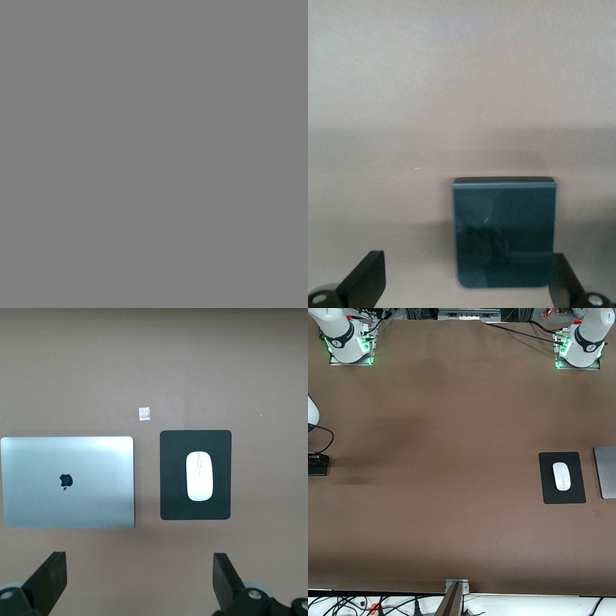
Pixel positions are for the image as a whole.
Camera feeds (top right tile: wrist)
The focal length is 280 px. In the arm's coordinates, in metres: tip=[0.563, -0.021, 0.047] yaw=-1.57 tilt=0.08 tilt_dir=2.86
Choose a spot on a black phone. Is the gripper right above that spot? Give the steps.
Black phone: pixel (505, 228)
Where the gripper would land: (473, 229)
Offset right in the picture ≈ 0.023 m
Offset up in the picture ≈ 0.000 m
Picture right, in the arm's axes = (cos(yaw), sin(yaw)) = (cos(-1.57), sin(-1.57)) = (0.001, -1.000)
Picture up, in the arm's axes = (-sin(yaw), cos(yaw)) = (1.000, 0.001)
Move = offset right × picture right + offset up × picture up = 0.023 × (0.001, -1.000) + 0.000 × (1.000, 0.001) = (0.000, -0.023) m
Goal = tip + move = (0.563, -0.021) + (0.000, -0.023) = (0.563, -0.044) m
Length of the move = √(0.000² + (-0.023)²) = 0.023 m
Lined up (within 0.02 m)? 0.023 ≥ 0.02, so no
